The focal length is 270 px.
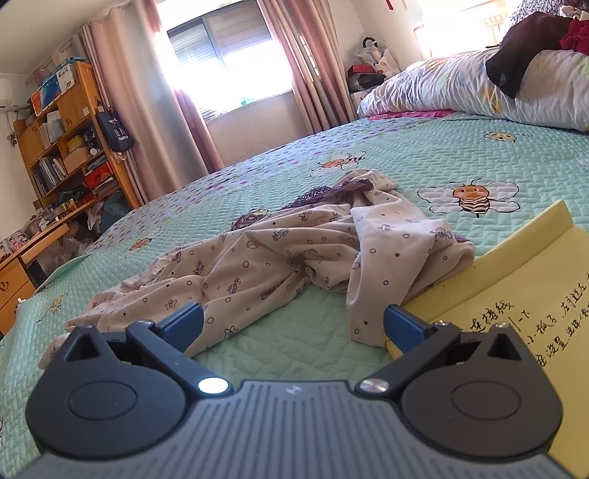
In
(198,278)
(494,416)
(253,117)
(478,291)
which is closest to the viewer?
(494,416)

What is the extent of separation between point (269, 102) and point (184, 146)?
33.03 inches

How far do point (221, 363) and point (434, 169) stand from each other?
16.63 inches

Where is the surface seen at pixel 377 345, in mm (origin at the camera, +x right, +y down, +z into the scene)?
(54, 68, 164)

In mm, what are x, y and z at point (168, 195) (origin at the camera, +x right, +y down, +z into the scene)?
(-706, -249, 1418)

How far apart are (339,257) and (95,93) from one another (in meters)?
2.620

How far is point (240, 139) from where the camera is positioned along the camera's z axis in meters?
2.308

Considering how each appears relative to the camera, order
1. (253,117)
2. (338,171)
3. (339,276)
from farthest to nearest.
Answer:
(253,117), (338,171), (339,276)

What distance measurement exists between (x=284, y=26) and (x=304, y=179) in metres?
2.086

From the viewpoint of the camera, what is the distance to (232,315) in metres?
0.224

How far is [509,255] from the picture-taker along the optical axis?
6.00 inches

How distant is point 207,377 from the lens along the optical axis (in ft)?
0.195

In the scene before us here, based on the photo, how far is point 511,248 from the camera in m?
0.154

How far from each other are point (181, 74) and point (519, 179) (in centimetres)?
250.2

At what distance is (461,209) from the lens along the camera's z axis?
27.4cm

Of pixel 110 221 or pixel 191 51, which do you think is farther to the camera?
pixel 191 51

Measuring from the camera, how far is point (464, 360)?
7.3cm

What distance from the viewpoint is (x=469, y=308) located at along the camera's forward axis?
0.469 ft

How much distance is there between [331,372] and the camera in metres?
0.164

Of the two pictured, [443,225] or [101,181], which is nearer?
[443,225]

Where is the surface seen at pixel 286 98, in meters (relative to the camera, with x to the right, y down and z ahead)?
(-0.068, -1.268, 2.228)

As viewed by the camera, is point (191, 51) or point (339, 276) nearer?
point (339, 276)

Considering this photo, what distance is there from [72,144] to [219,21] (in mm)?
2107
